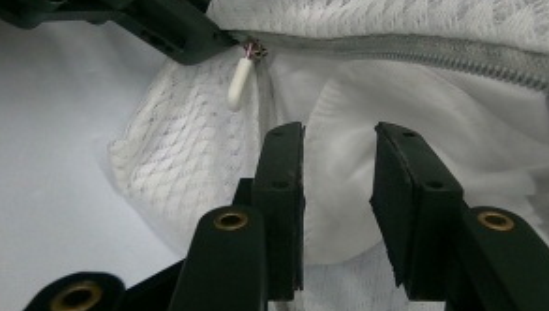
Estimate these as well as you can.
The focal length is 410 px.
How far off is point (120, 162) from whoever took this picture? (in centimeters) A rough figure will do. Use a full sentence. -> From the lens, point (120, 162) is about 16 centimeters away.
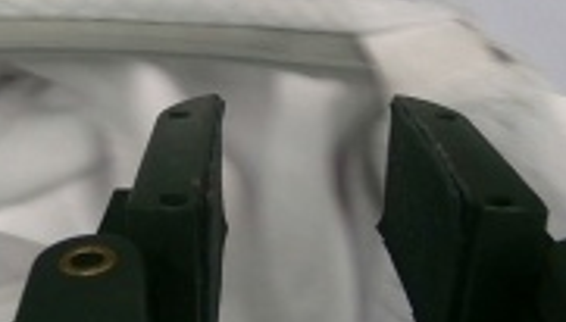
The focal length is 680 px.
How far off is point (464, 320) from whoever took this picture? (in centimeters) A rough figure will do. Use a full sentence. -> From the lens, point (464, 320) is about 8 centimeters away.
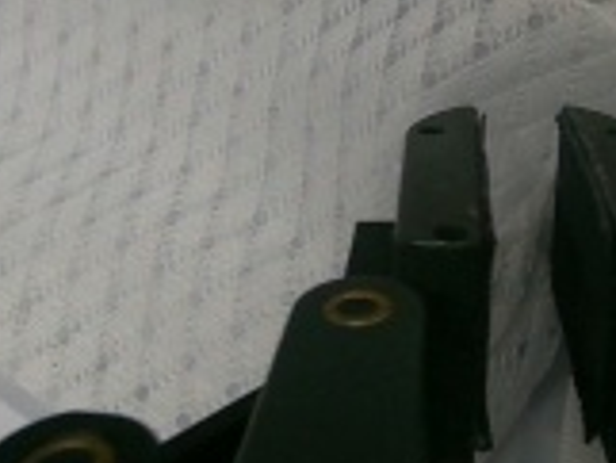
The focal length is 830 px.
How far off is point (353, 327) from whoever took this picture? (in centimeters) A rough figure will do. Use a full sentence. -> From the lens, point (353, 327) is about 7 centimeters away.
